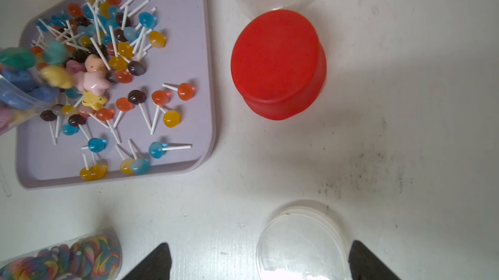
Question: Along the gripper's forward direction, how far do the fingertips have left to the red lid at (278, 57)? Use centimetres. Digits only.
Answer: 8.0

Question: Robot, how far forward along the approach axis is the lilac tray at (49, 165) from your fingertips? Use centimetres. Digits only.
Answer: 14.1

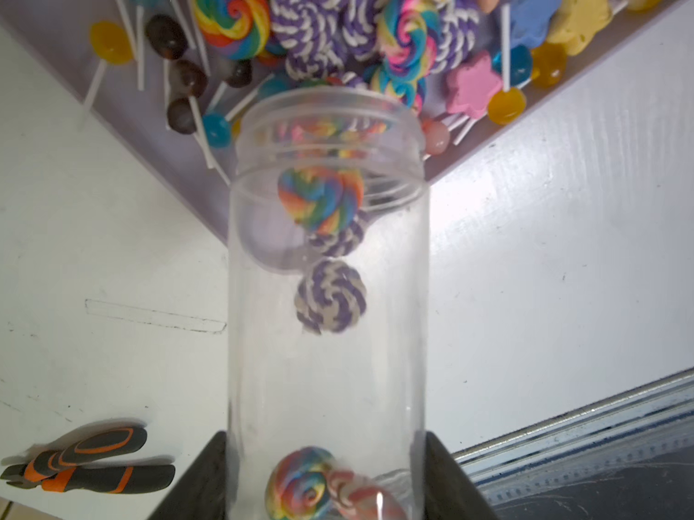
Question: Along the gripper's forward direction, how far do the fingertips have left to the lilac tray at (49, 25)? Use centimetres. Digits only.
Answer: 9.4

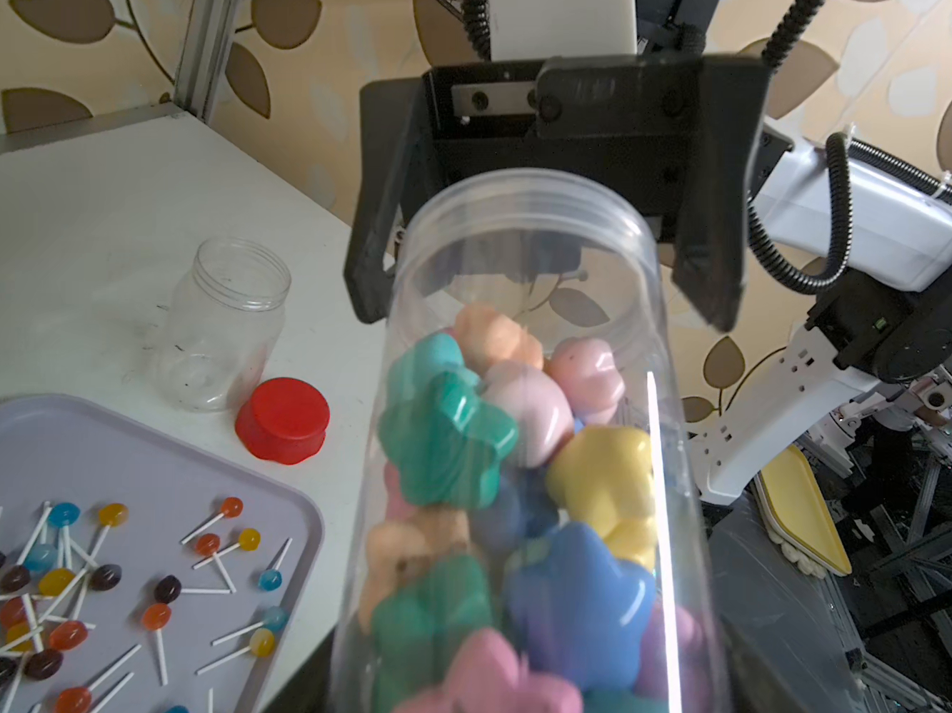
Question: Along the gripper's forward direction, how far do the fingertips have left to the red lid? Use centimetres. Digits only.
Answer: 29.0

